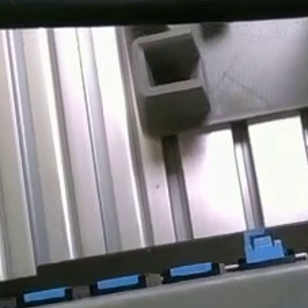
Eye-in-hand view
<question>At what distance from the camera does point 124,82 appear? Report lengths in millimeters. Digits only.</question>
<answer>312</answer>
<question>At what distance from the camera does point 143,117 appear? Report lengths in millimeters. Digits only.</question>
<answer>301</answer>
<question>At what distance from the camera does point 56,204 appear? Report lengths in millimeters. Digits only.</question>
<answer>305</answer>
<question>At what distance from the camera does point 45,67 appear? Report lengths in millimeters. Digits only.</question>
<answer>321</answer>
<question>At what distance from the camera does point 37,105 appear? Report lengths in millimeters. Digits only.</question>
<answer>318</answer>
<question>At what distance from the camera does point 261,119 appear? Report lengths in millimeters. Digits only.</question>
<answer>294</answer>
